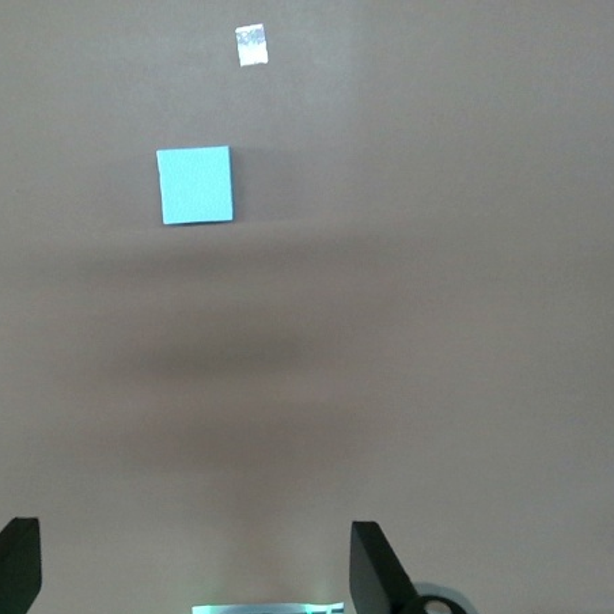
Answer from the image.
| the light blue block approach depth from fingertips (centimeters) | 29.3 |
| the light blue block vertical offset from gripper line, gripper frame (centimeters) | up: 16.8 |
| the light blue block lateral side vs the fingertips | left |
